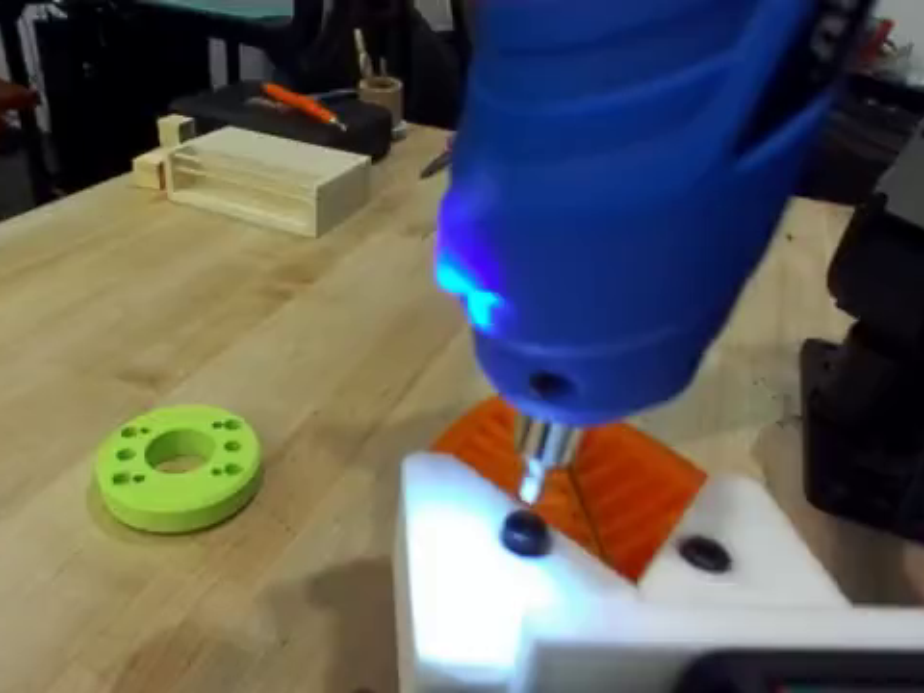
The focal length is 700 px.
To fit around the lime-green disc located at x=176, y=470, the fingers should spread 8.7 cm.
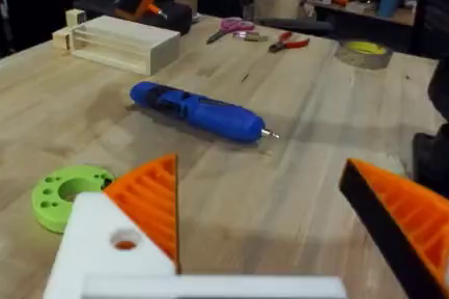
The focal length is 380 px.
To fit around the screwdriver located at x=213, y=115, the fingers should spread 4.1 cm.
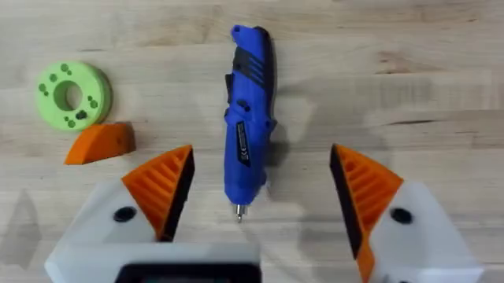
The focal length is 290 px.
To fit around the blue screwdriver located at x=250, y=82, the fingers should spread 5.6 cm.
